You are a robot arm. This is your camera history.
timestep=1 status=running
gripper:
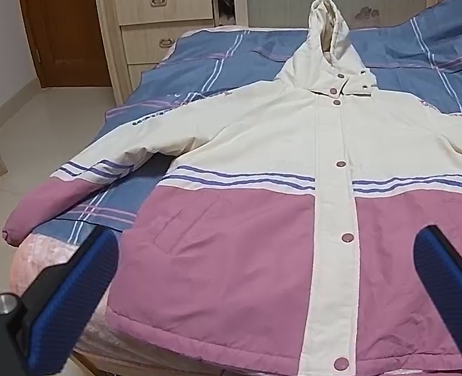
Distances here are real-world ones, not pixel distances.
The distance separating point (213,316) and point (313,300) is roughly 4.2 inches.
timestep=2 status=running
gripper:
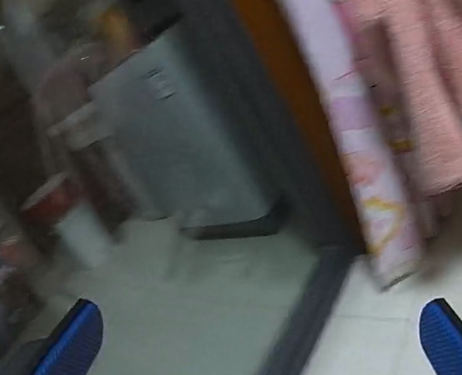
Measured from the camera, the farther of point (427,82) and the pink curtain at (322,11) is the pink curtain at (322,11).
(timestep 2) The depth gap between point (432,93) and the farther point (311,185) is 20.2 inches.
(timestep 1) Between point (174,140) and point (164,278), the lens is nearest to point (164,278).
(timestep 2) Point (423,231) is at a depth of 39.1 inches.
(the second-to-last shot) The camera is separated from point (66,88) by 82.8 inches.
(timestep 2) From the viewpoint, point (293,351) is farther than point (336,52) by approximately 5.6 inches.
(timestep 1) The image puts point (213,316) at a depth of 14.1 inches.
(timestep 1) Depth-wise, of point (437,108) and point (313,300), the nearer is point (313,300).
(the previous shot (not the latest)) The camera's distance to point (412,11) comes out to 46.4 inches.
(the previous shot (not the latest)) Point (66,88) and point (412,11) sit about 79.9 inches from each other.
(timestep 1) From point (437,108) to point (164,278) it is 26.5 inches.
